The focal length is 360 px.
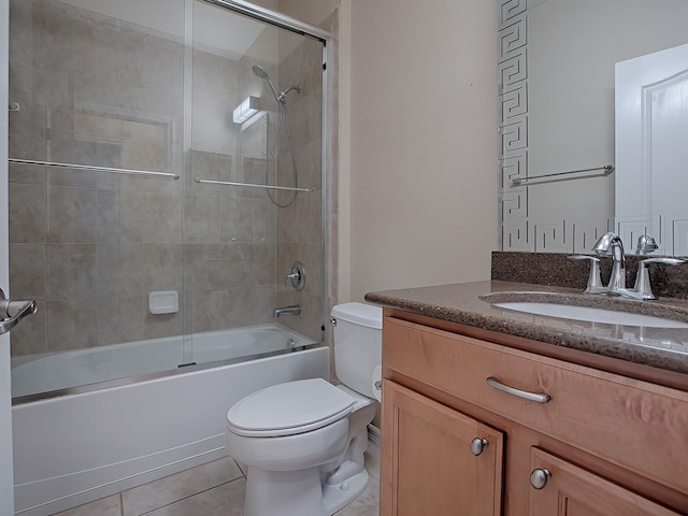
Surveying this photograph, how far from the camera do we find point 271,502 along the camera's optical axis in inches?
48.9

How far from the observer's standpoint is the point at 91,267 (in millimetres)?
2023

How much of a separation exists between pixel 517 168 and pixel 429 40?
0.70m

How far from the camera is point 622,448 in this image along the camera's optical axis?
486 millimetres

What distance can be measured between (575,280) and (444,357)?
1.85 ft

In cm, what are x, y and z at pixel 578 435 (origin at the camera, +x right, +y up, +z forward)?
(35, -26, 53)

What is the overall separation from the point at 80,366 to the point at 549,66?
8.06ft

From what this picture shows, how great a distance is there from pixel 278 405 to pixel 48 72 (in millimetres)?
2085

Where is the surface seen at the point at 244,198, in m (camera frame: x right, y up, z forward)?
(-0.64, 0.38, 2.31)

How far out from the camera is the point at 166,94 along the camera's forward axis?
2150mm

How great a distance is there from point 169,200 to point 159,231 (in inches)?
7.8

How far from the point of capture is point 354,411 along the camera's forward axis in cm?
142

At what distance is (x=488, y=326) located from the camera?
64cm

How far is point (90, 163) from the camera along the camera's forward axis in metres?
1.99

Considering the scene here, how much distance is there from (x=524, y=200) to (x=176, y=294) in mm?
1940

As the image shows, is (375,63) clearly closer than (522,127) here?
No

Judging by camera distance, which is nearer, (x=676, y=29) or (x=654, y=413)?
(x=654, y=413)

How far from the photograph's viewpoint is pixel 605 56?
1.00 meters

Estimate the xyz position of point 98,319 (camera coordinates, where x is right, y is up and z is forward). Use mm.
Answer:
(-1390, -350, 2041)

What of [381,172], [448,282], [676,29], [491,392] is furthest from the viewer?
[381,172]

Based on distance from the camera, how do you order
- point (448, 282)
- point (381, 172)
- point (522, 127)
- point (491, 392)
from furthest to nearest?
point (381, 172)
point (448, 282)
point (522, 127)
point (491, 392)

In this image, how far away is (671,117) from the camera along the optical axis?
89cm

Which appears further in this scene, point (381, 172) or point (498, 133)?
point (381, 172)
